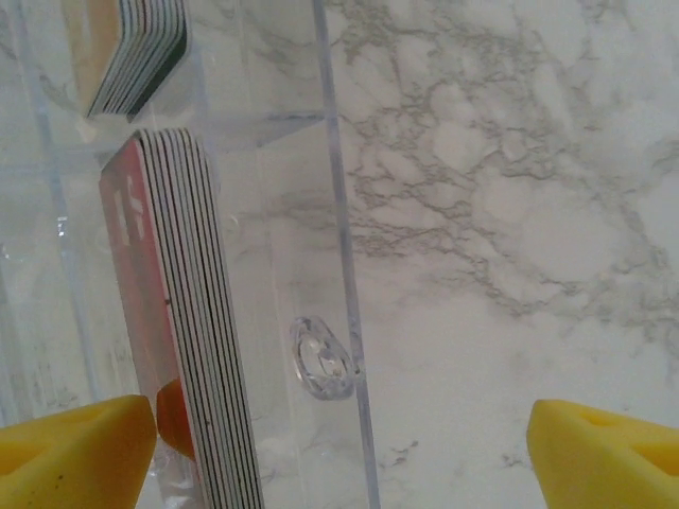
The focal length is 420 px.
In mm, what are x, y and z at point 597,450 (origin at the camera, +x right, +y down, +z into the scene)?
(43, 32, 69)

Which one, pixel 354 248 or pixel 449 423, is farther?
pixel 449 423

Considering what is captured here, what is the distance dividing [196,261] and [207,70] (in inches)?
4.21

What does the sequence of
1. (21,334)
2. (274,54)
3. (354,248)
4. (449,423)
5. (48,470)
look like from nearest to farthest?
(48,470) < (21,334) < (274,54) < (354,248) < (449,423)

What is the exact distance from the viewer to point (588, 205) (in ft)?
0.819

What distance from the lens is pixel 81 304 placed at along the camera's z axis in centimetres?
14.3

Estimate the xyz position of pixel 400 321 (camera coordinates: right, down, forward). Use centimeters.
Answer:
(2.9, 3.0, 19.9)

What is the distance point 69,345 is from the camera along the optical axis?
0.468ft

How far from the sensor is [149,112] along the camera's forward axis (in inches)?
5.79

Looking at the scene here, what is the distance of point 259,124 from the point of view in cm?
16.4

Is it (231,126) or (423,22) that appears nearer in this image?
(231,126)

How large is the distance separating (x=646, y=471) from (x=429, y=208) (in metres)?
0.150

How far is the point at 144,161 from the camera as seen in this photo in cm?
7.3

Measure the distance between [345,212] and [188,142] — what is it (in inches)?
4.34

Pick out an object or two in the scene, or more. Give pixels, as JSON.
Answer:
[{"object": "clear card holder", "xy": [329, 265]}]

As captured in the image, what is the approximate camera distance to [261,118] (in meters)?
0.164

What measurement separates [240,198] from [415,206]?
8.2cm

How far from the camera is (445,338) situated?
211 millimetres
